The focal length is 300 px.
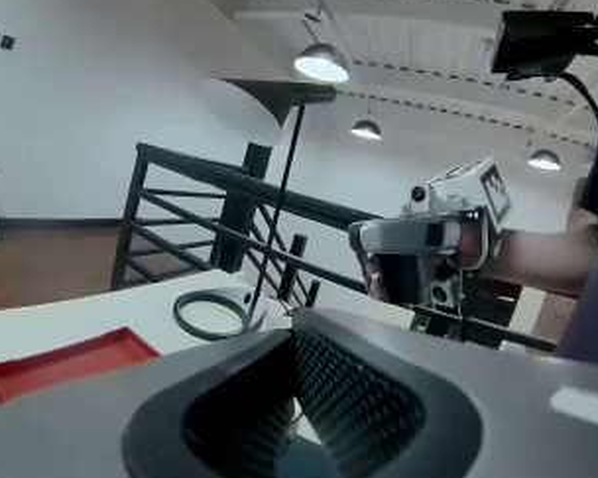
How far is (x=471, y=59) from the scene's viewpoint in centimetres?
278.1

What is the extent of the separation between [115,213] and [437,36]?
152.20 inches

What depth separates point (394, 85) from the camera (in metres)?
3.60

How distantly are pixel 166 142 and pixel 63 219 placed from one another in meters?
1.29

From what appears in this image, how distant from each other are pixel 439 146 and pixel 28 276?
17.114ft

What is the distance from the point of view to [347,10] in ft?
7.04

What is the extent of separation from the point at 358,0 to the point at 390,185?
3.05m

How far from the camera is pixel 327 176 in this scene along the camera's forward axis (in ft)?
16.68

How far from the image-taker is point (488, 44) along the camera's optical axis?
2.37 metres

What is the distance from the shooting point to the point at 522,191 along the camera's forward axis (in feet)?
13.06

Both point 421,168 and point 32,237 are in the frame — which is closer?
point 32,237

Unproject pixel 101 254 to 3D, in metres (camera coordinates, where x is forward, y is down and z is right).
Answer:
(2.164, 0.187, -1.593)

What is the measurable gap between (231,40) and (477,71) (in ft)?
10.14

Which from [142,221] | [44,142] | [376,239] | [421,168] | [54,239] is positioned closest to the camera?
[376,239]

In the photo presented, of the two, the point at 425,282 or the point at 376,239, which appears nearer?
the point at 376,239

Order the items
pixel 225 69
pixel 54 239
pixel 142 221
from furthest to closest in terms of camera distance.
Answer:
1. pixel 225 69
2. pixel 54 239
3. pixel 142 221

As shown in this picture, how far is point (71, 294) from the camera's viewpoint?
1.58m

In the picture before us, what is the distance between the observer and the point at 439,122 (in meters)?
4.36

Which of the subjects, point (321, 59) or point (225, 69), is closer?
point (321, 59)

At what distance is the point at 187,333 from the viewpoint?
18.12 inches

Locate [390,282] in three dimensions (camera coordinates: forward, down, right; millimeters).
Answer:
(290, 44, 89)

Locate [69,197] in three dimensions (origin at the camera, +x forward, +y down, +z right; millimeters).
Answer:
(2190, -280, -2011)

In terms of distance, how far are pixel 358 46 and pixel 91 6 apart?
9.935ft
